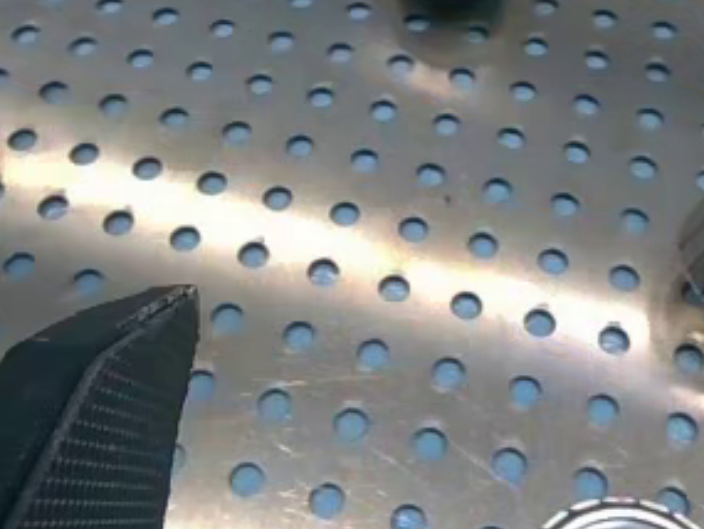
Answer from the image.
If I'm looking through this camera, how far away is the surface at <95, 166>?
9.3 inches.
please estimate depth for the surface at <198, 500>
It's 7.6 inches away.
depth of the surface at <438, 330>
About 8.4 inches.
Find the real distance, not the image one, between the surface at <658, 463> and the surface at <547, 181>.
They're about 2.8 inches apart.
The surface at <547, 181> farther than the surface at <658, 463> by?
1.5 inches behind.
